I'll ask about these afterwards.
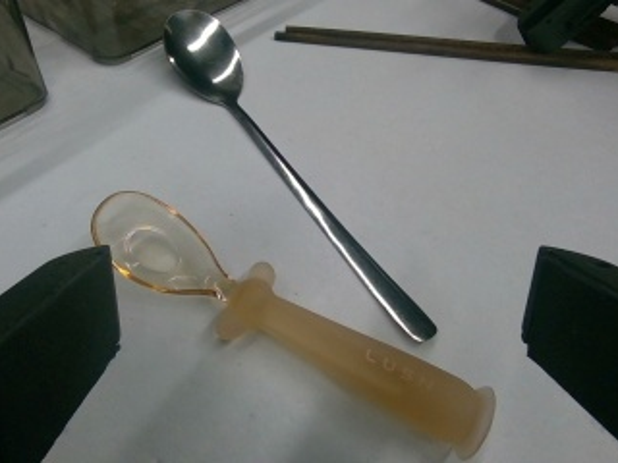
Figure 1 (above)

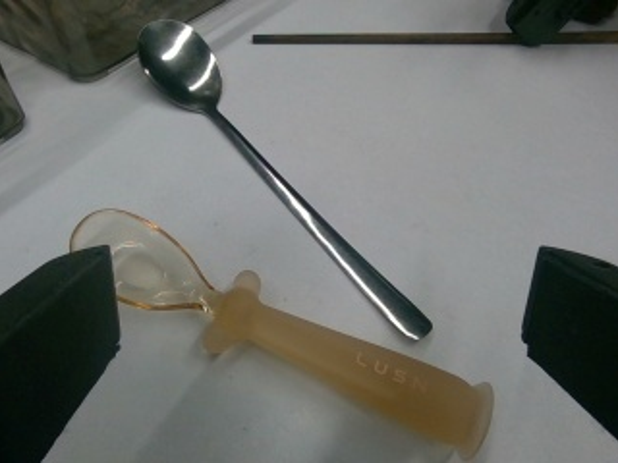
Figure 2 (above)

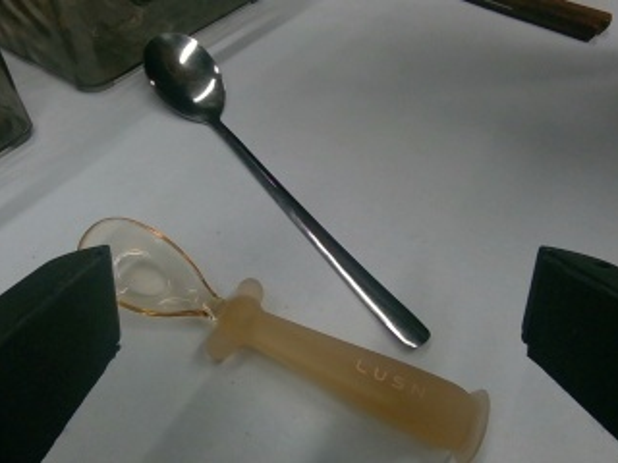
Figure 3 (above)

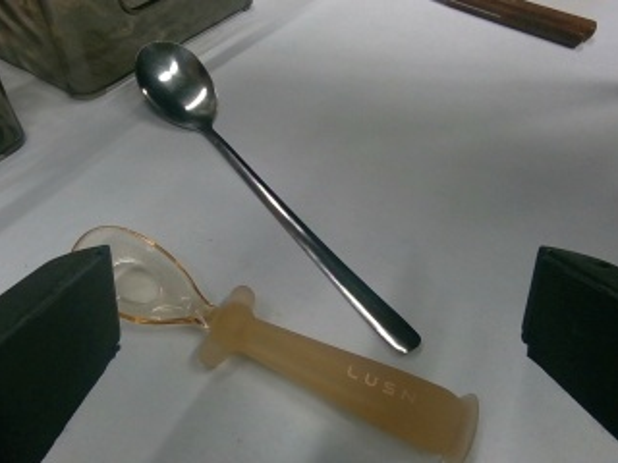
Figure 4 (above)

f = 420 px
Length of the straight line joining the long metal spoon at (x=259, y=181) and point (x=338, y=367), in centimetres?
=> 9.0 cm
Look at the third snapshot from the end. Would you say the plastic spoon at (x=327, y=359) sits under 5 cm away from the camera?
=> No
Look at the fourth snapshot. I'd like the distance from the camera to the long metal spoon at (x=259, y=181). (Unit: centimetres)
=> 17.9 cm
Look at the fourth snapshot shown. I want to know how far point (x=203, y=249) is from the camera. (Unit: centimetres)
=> 15.4 cm
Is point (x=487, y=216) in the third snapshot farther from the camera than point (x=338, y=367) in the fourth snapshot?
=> Yes
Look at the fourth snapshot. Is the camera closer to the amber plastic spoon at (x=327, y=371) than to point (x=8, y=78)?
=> Yes
